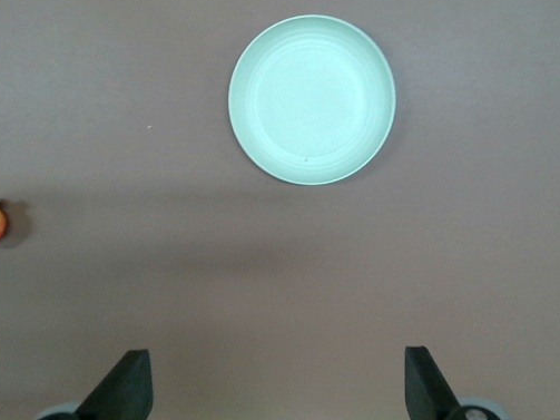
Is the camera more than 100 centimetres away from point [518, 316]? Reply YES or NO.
NO
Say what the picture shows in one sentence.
A round, pale green plate sits on a plain greyish-brown surface, with two dark gripper fingers at the bottom edge and a small part of an orange object at the left edge.
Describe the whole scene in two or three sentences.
The camera looks down at a mostly bare, greyish-brown surface with an empty, light green plate near the top. Part of a small orange object shows at the left edge, and two dark gripper fingers reach in from the bottom. Soft shadows fall across the surface.
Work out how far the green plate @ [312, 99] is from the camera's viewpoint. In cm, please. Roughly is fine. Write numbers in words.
sixty centimetres
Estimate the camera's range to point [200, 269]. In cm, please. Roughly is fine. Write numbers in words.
sixty-seven centimetres
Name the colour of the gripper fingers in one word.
Black
